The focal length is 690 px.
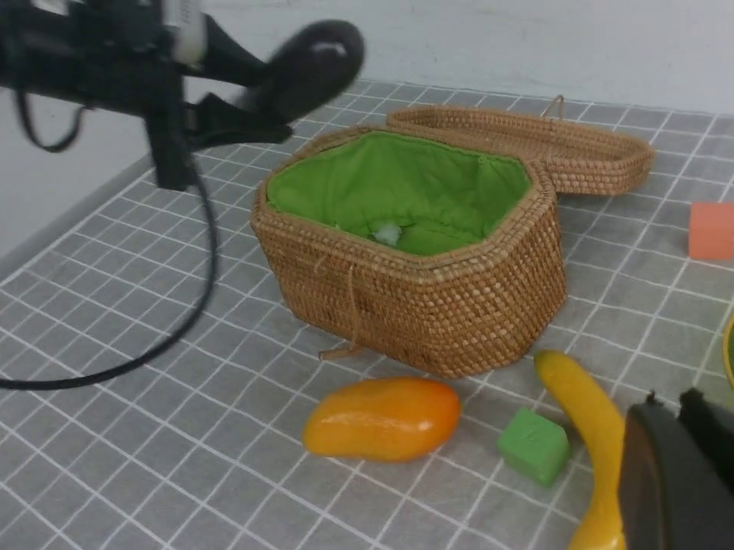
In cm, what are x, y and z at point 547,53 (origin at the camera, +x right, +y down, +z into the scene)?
(22.6, -27.8, 86.6)

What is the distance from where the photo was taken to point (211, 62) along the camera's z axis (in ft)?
1.511

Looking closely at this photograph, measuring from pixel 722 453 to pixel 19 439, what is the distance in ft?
2.270

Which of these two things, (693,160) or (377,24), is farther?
(377,24)

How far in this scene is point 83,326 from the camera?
2.523 feet

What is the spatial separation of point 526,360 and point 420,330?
9.9 cm

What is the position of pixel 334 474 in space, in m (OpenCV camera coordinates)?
(-0.025, 0.154, 0.533)

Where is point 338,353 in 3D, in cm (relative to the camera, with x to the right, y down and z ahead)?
(-2.4, 6.7, 59.2)

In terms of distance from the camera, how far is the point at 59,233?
0.952 meters

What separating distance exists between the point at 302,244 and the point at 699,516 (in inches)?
19.73

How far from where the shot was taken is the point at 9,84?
39.9 centimetres

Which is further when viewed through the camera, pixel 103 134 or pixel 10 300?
pixel 103 134

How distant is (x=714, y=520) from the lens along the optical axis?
0.259 feet

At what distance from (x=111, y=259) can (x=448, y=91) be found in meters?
0.496

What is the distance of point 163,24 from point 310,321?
31.1 cm

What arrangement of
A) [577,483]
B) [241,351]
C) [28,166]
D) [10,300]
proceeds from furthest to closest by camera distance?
[28,166], [10,300], [241,351], [577,483]

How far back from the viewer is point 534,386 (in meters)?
0.543

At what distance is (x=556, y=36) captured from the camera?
84.4cm

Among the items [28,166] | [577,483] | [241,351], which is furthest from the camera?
[28,166]

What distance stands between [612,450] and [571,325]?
15.1 centimetres

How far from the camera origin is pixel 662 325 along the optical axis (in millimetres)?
559

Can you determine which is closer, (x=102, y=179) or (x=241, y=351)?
(x=241, y=351)

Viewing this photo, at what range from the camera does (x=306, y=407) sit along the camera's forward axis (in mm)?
592
